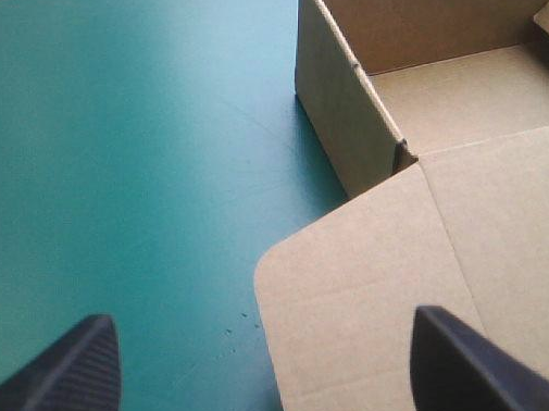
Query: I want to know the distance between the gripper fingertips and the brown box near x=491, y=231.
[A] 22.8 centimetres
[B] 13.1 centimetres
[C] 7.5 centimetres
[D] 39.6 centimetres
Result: [B]
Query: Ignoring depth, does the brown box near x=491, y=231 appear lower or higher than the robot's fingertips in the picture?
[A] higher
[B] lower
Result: [A]
